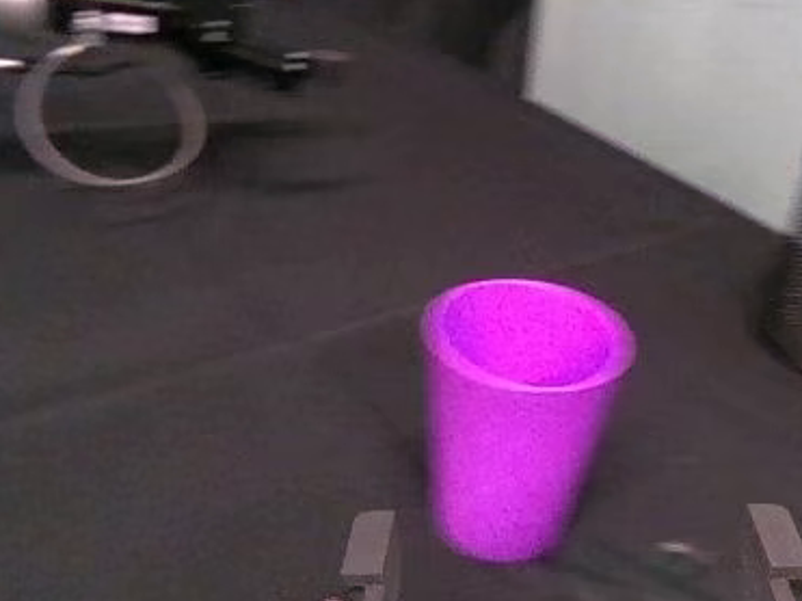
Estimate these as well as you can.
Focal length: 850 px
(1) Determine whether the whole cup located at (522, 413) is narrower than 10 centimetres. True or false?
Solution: True.
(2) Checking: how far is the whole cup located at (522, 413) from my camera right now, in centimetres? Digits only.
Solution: 25.0
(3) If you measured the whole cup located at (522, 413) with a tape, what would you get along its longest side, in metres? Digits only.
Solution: 0.097
